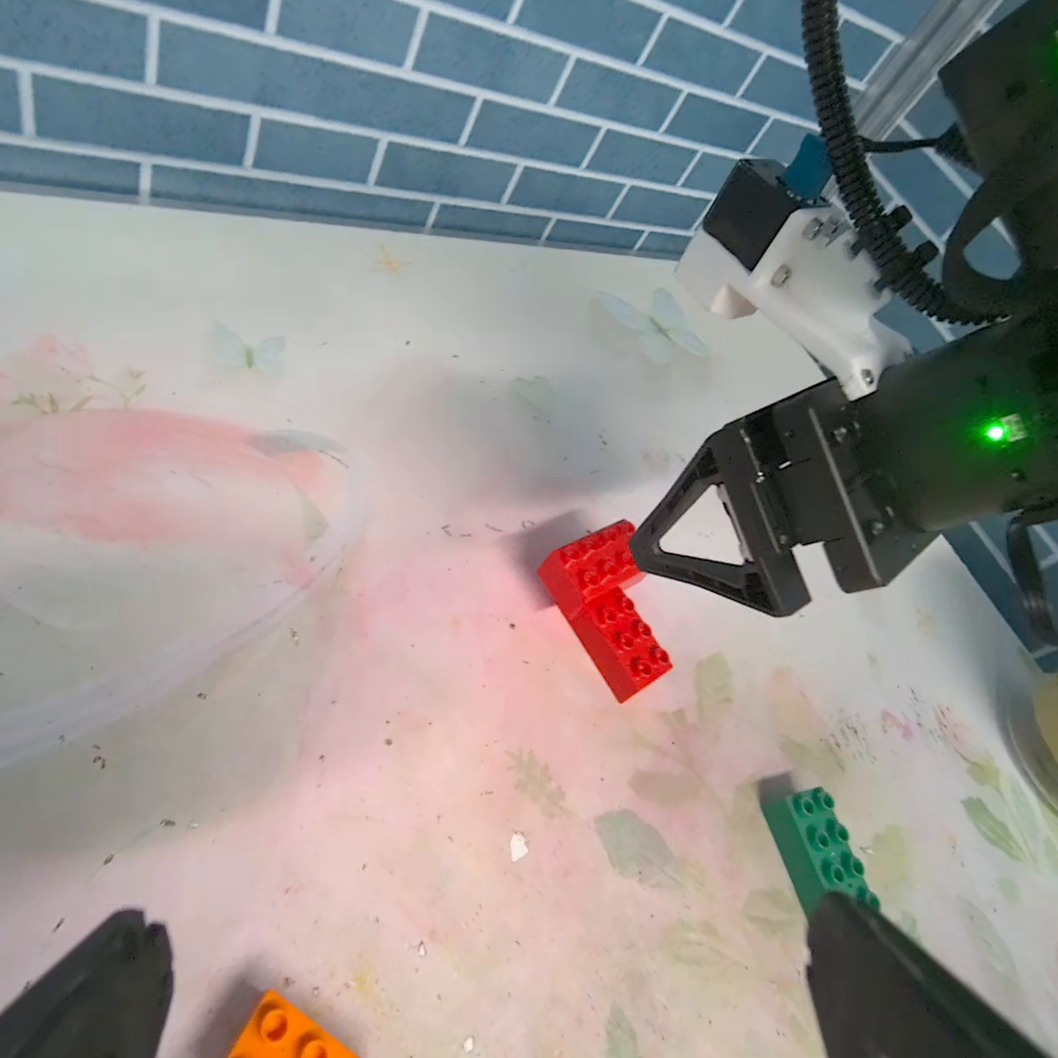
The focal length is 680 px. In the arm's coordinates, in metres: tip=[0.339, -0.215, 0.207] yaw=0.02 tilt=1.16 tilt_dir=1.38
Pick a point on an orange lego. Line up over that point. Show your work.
Orange lego: pixel (289, 1057)
Going straight down, the gripper lands at: (260, 1012)
Gap right in the picture ≈ 0.012 m
Gap up in the picture ≈ -0.011 m
Picture right, in the arm's axes = (cos(yaw), sin(yaw)) = (cos(0.02), sin(0.02)) = (1.000, 0.020)
Picture up, in the arm's axes = (-sin(yaw), cos(yaw)) = (-0.020, 1.000)
Move = gap right · picture right + gap up · picture up = 0.012 · (1.000, 0.020) + (-0.011) · (-0.020, 1.000) = (0.012, -0.011) m
Target = tip + move = (0.339, -0.215) + (0.012, -0.011) = (0.351, -0.226) m
Distance to move = √(0.012² + (-0.011)²) = 0.016 m
Already lined up (within 0.02 m)? 0.016 < 0.02, so yes
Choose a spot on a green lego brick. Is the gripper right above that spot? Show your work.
Green lego brick: pixel (809, 833)
Going straight down, the gripper lands at: (260, 1012)
Gap right in the picture ≈ 0.264 m
Gap up in the picture ≈ 0.077 m
Picture right, in the arm's axes = (cos(yaw), sin(yaw)) = (cos(0.02), sin(0.02)) = (1.000, 0.020)
Picture up, in the arm's axes = (-sin(yaw), cos(yaw)) = (-0.020, 1.000)
Move = gap right · picture right + gap up · picture up = 0.264 · (1.000, 0.020) + 0.077 · (-0.020, 1.000) = (0.262, 0.082) m
Target = tip + move = (0.339, -0.215) + (0.262, 0.082) = (0.601, -0.133) m
Distance to move = √(0.262² + 0.082²) = 0.275 m
Lined up (within 0.02 m)? 0.275 ≥ 0.02, so no
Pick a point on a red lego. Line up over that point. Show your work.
Red lego: pixel (586, 572)
Going straight down, the gripper lands at: (260, 1012)
Gap right in the picture ≈ 0.128 m
Gap up in the picture ≈ 0.179 m
Picture right, in the arm's axes = (cos(yaw), sin(yaw)) = (cos(0.02), sin(0.02)) = (1.000, 0.020)
Picture up, in the arm's axes = (-sin(yaw), cos(yaw)) = (-0.020, 1.000)
Move = gap right · picture right + gap up · picture up = 0.128 · (1.000, 0.020) + 0.179 · (-0.020, 1.000) = (0.124, 0.182) m
Target = tip + move = (0.339, -0.215) + (0.124, 0.182) = (0.463, -0.033) m
Distance to move = √(0.124² + 0.182²) = 0.220 m
Already lined up (within 0.02 m)? 0.220 ≥ 0.02, so no
